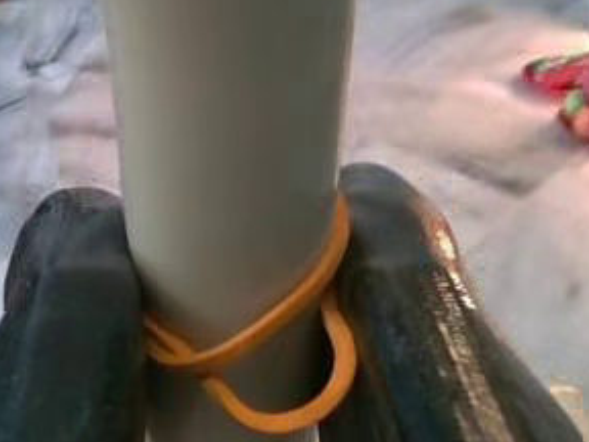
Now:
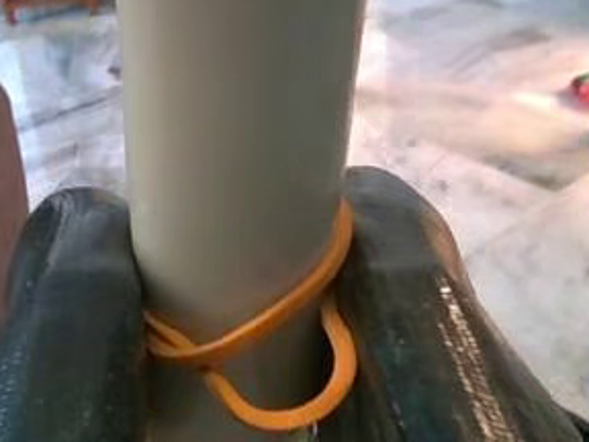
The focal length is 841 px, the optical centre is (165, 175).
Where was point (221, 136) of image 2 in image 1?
moved
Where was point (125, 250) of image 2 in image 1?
on the gripper
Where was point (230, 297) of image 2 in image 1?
moved
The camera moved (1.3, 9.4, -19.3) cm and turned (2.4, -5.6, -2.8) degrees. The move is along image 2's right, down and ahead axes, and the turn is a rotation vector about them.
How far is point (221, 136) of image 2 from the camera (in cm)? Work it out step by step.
In image 1: it moved, so can't triangulate
Depth ≈ 6.8 cm
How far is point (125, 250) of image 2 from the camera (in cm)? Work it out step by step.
In image 1: it moves with the camera, so can't triangulate
Depth ≈ 8.0 cm
